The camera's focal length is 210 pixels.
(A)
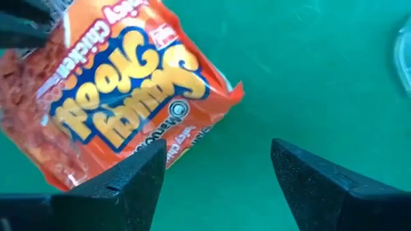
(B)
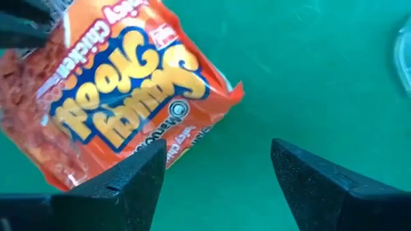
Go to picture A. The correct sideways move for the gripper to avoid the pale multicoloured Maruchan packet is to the right.
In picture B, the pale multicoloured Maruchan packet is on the left.
